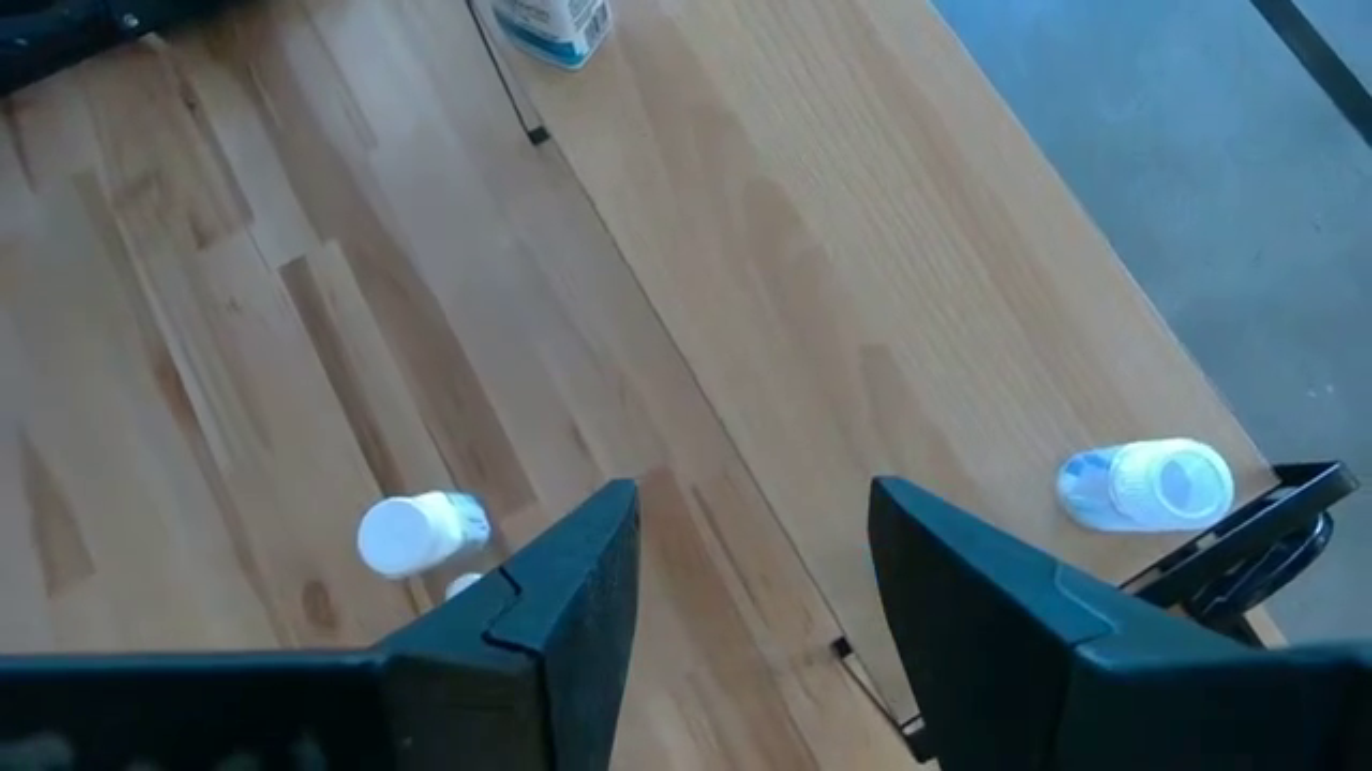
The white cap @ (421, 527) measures 0.039 m across.
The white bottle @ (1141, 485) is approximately 0.032 m in width.
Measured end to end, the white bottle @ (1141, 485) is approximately 0.066 m.
